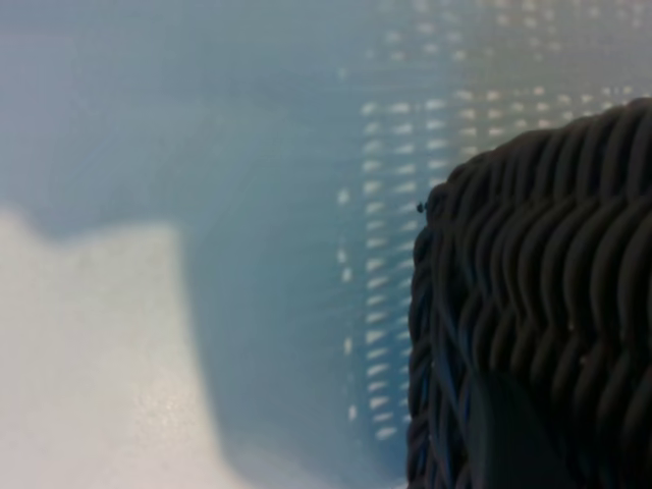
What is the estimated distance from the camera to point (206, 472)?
182mm

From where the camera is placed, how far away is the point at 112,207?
0.147 metres

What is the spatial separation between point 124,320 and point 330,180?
77 millimetres

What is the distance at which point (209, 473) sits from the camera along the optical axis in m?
0.183

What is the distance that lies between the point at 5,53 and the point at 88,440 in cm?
11.1

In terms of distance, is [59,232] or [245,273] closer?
[59,232]

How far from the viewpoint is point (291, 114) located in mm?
164

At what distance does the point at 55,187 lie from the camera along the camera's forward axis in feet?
0.457

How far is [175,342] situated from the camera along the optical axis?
16.5cm

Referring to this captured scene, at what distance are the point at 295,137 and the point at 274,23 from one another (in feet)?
0.110

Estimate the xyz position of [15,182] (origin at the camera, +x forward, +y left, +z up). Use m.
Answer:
(0.135, 0.081, 0.012)

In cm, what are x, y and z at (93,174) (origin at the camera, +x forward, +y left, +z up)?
(14.2, 6.4, 1.5)

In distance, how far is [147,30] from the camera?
14.0cm

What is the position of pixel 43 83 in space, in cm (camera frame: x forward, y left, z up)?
(13.2, 7.2, 3.7)

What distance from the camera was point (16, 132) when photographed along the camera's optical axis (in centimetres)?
13.3

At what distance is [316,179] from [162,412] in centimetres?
9.0

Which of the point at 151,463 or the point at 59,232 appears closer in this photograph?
the point at 59,232

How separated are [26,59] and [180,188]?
4.9 cm

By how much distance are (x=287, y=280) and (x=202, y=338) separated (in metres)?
0.033

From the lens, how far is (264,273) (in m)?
0.174

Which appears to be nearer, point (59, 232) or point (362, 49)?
point (59, 232)
